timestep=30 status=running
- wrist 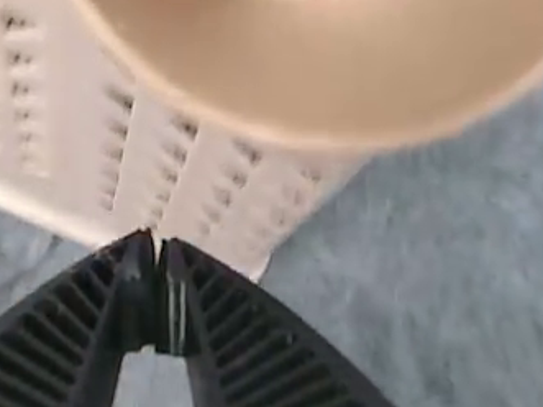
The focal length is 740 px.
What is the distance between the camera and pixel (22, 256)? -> Pixel (22, 256) sits about 25.4 cm away.
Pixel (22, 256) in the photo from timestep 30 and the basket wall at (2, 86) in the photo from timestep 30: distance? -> About 9.3 cm.
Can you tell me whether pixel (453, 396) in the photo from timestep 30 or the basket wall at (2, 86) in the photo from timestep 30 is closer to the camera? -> the basket wall at (2, 86) in the photo from timestep 30
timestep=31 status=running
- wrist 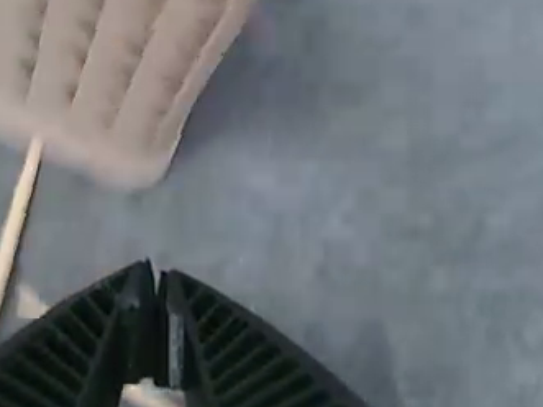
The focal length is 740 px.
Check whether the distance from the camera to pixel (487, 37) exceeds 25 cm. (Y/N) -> Y
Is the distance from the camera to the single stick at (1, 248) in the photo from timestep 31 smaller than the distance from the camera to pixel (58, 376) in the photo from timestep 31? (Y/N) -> N
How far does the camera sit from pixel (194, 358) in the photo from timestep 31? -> I'd estimate 10.5 cm.
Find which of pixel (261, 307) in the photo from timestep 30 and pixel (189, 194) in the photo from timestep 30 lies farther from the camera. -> Looks like pixel (189, 194) in the photo from timestep 30.
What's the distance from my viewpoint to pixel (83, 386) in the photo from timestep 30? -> Roughly 9.6 cm from the viewpoint.
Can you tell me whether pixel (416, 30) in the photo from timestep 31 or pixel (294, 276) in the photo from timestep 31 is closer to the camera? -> That would be pixel (294, 276) in the photo from timestep 31.
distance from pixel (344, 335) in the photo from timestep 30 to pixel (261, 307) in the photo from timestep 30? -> Somewhere around 17.1 cm.
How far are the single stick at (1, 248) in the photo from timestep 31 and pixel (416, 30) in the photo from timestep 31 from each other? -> 22.6 cm
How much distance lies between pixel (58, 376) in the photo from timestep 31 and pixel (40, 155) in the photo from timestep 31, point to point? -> That's roughly 18.0 cm.
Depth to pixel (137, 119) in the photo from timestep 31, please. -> I'd say 26.4 cm.
